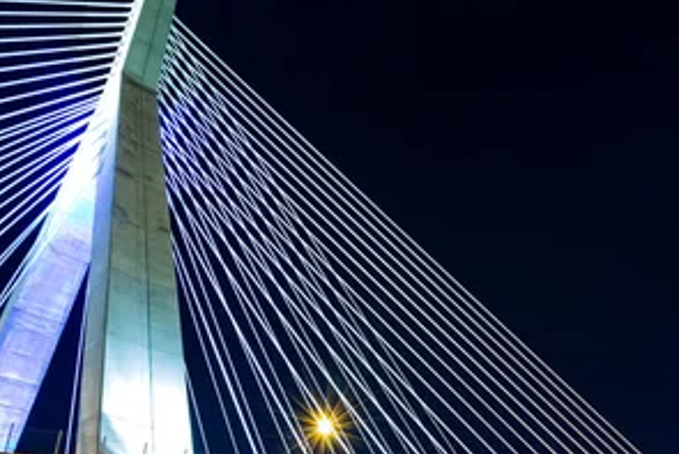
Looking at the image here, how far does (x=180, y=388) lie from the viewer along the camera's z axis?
1786 cm

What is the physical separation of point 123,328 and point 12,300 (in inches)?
251

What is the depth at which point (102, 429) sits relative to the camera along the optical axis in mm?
15768

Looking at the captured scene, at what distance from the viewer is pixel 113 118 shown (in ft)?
70.9

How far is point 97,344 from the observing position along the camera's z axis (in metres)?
17.1

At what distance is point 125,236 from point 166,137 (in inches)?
353

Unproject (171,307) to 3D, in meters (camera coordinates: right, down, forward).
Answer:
(-4.07, 1.98, 18.88)

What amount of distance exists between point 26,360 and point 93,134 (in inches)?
280

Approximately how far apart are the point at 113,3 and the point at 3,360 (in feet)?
39.4

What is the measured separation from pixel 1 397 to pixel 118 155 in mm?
7305

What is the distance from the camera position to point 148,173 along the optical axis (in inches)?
814

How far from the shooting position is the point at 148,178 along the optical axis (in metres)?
20.6

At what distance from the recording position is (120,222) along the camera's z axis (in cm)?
1914

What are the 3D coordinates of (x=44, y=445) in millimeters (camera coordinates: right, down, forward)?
(-5995, 4467, 15730)

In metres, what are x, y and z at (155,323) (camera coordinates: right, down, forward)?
(-4.33, 2.30, 18.30)

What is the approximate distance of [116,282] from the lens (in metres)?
18.0

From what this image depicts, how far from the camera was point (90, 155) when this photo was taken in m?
23.8

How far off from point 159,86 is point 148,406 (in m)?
10.8
